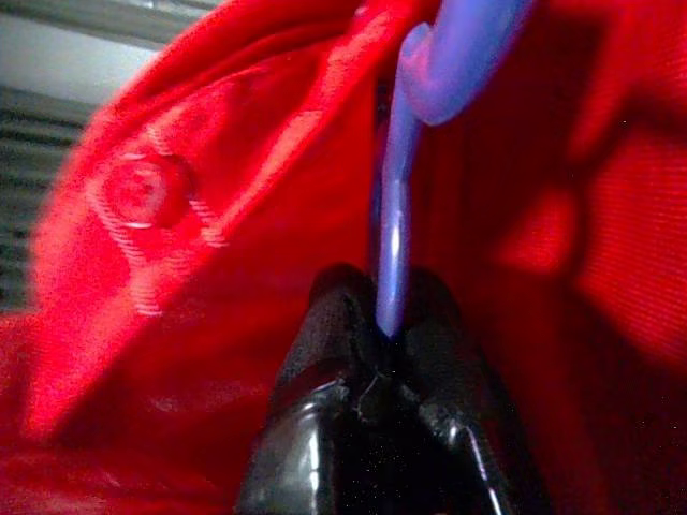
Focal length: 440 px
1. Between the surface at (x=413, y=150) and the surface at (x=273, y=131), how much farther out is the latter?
2.3 cm.
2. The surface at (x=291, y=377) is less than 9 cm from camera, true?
Yep.
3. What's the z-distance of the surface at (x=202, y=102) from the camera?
8.5 cm.
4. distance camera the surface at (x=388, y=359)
7.1 cm.
